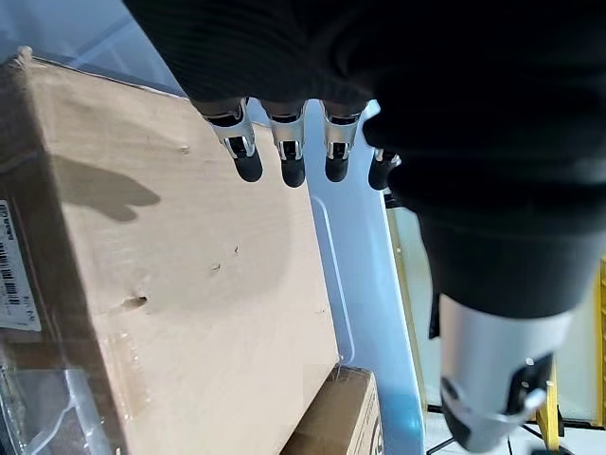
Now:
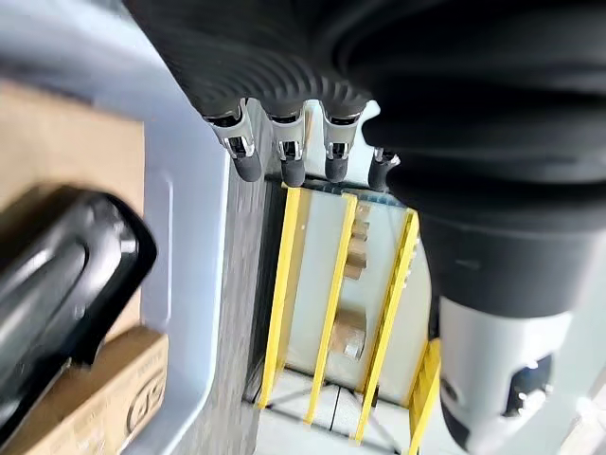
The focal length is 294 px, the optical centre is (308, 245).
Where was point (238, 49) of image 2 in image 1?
on the gripper
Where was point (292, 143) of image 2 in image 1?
on the gripper
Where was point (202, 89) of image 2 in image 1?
on the gripper
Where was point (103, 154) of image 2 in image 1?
hidden
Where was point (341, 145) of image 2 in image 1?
on the gripper
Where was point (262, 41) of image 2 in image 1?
on the gripper
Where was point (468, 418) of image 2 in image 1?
on the gripper
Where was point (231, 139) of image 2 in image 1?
on the gripper
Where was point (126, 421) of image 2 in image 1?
out of view
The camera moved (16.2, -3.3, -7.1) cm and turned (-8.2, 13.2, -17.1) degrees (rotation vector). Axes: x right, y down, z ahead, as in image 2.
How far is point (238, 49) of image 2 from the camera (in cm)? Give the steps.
Same point in image 1: it moves with the camera, so can't triangulate
Depth ≈ 7.1 cm
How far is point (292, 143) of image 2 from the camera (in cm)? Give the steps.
Same point in image 1: it moves with the camera, so can't triangulate
Depth ≈ 16.1 cm
